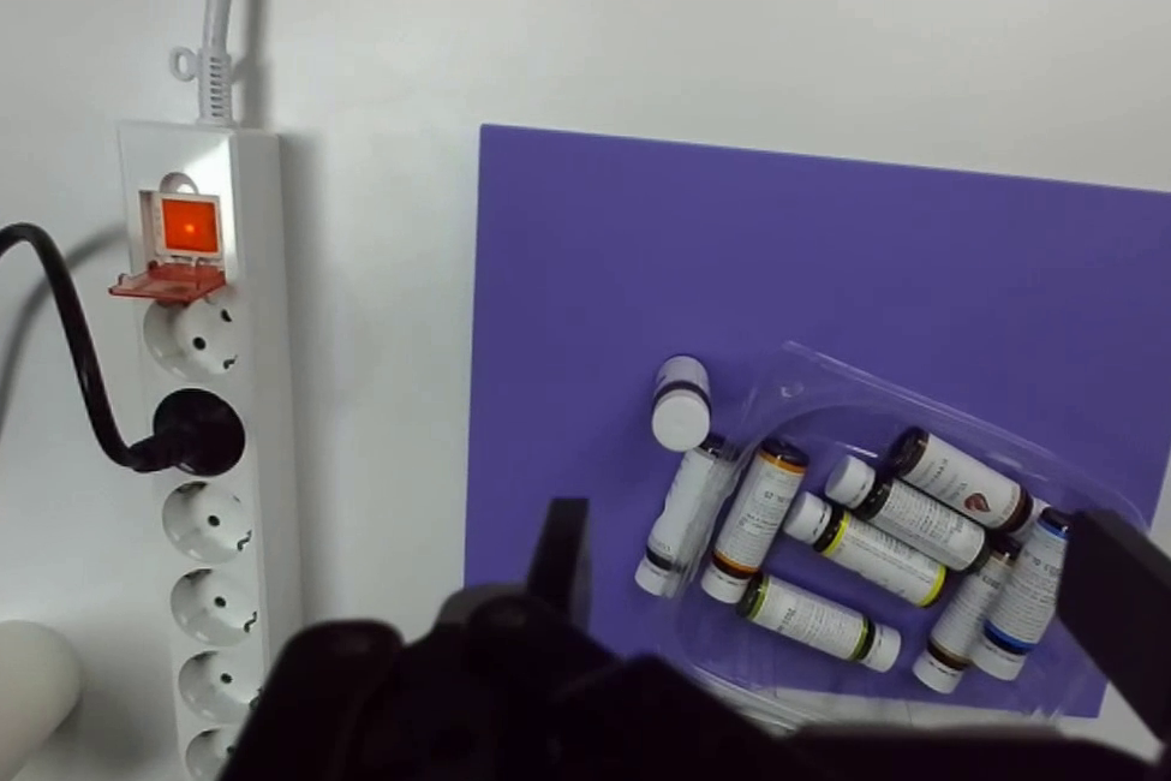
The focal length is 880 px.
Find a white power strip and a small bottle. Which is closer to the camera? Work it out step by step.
White power strip: pixel (199, 168), depth ≈ 34.9 cm
Small bottle: pixel (787, 609), depth ≈ 41.9 cm
Compare the depths: 34.9 < 41.9
Answer: white power strip
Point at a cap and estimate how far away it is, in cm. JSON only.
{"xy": [850, 481], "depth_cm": 39.4}
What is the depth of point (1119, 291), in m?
0.395
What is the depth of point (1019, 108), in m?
0.375
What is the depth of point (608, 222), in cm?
39.1
